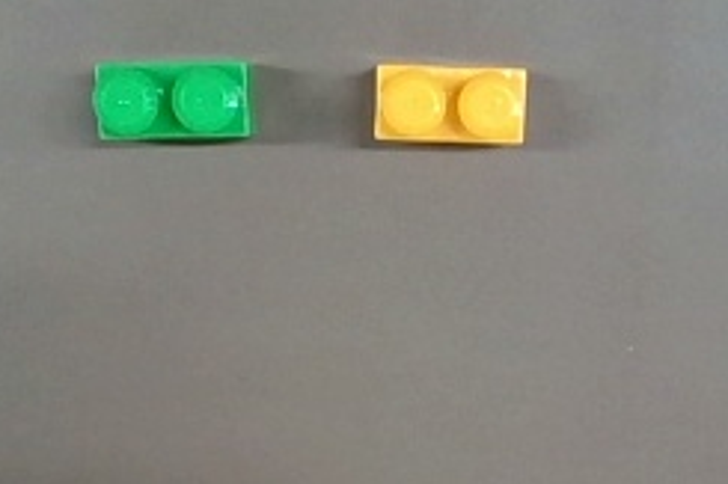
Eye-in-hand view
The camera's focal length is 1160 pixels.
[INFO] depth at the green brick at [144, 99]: 46.5 centimetres.
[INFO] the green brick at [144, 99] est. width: 3.1 centimetres.
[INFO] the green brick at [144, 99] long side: 6.4 centimetres.
